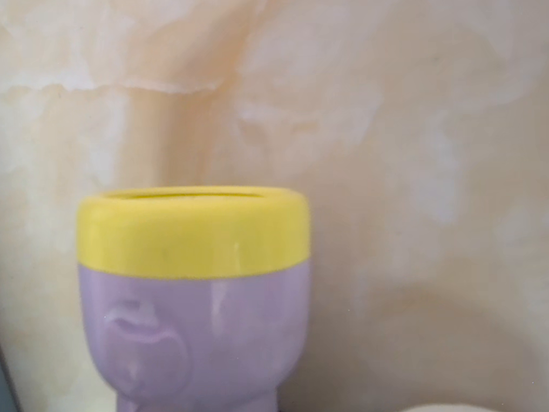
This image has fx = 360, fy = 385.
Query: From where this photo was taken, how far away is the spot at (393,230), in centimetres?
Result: Approximately 8.7 cm.
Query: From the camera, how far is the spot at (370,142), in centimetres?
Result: Approximately 8.7 cm.
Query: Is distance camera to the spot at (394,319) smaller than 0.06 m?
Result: No.
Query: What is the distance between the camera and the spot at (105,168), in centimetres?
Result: Approximately 9.4 cm.
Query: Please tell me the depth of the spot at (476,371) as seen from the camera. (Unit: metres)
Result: Approximately 0.087 m.
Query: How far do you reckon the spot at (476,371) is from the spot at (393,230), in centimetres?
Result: Approximately 3.4 cm.
